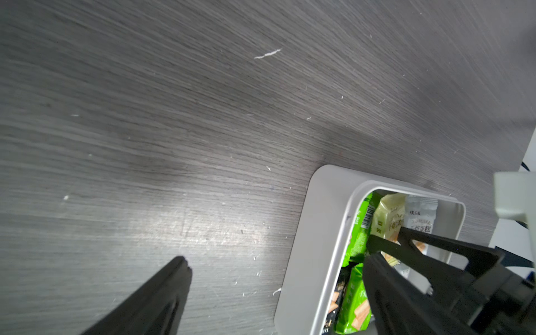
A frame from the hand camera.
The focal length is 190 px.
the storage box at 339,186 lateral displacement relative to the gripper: right by 5.8 cm
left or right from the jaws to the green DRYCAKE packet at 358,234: right
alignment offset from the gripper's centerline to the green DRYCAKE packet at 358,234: right by 8.9 cm and down by 5.6 cm
